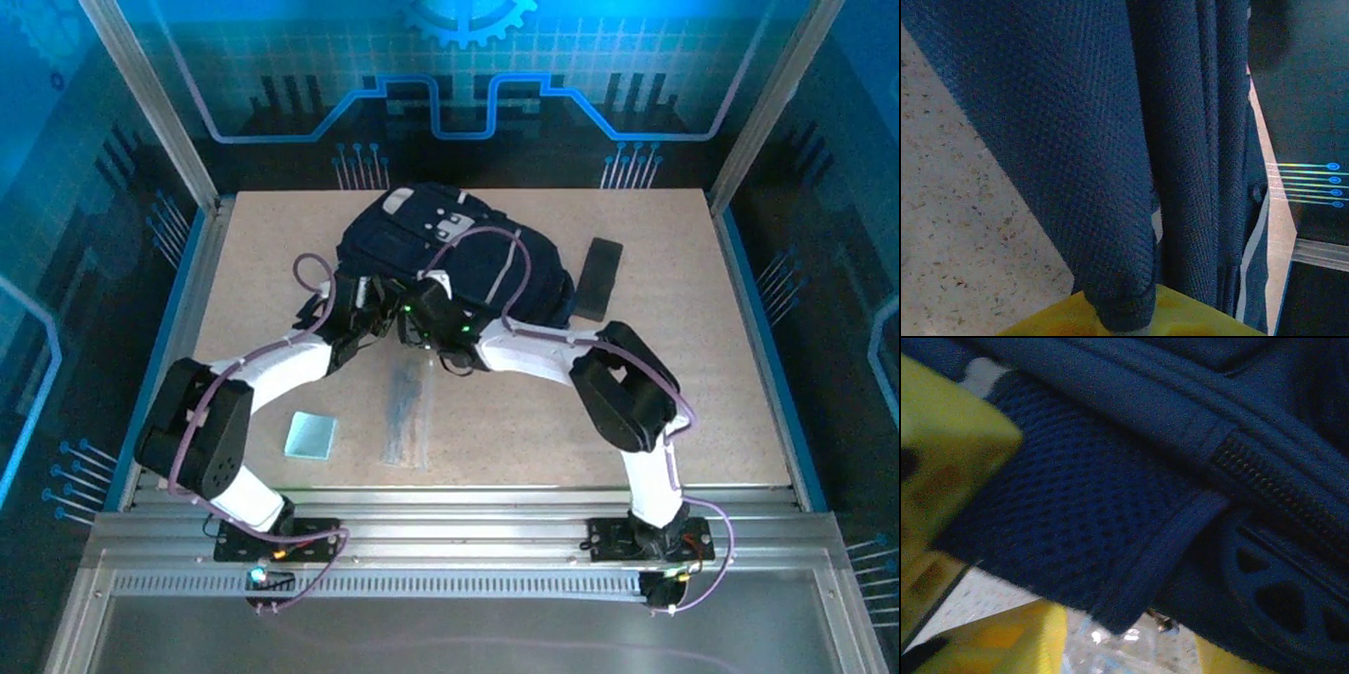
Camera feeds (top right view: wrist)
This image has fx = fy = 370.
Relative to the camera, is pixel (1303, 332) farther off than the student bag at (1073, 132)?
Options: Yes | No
Yes

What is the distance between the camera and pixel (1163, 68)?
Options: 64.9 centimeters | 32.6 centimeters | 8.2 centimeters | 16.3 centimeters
8.2 centimeters

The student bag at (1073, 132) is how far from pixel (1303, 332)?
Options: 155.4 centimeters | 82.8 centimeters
82.8 centimeters

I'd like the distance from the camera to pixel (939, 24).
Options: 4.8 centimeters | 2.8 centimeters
4.8 centimeters

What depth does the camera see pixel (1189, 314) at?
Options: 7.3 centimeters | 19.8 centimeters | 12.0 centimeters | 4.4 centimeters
7.3 centimeters

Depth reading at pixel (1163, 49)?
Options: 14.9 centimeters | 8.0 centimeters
8.0 centimeters

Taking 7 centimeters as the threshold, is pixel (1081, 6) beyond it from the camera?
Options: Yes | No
No

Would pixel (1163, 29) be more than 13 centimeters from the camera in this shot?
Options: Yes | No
No

